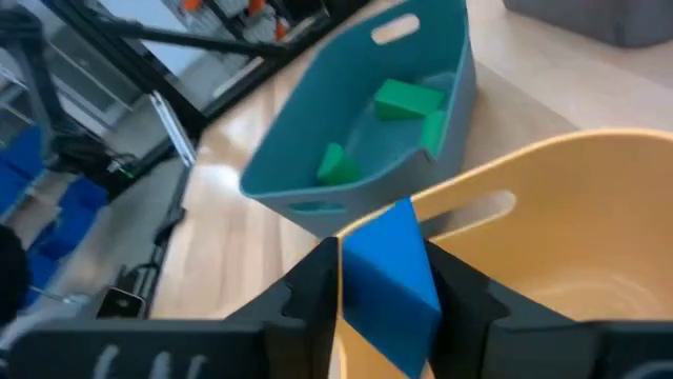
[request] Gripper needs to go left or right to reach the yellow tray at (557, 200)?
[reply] right
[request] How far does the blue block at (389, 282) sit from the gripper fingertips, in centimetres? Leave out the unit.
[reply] 3.0
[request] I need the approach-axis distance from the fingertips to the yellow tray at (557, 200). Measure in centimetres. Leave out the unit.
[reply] 3.2
